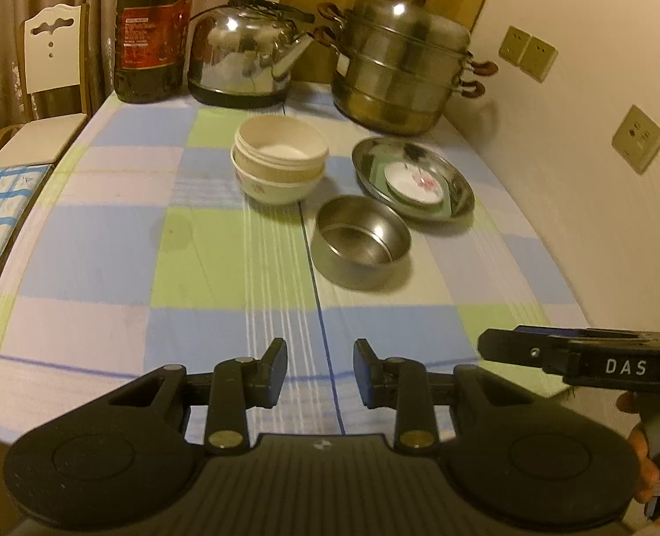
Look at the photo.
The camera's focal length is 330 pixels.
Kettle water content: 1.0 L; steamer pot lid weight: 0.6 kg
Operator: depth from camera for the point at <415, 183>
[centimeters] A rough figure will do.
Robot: 53
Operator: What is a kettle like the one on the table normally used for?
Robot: It is normally used for boiling water.
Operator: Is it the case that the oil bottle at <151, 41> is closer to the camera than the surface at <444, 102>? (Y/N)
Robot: Y
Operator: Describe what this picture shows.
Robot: A black gripper is held in front of a table with a checked cloth, on which there are stacked bowls, metal dishes, a kettle, a steamer pot and a large bottle, with a wall on the right.
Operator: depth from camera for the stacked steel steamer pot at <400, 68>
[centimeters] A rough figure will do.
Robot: 51
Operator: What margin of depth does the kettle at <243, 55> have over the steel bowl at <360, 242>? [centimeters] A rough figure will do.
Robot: 9
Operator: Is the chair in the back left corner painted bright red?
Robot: No, the chair in the back left corner is white or cream with wooden edges.
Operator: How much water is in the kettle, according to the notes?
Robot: 1.0 L
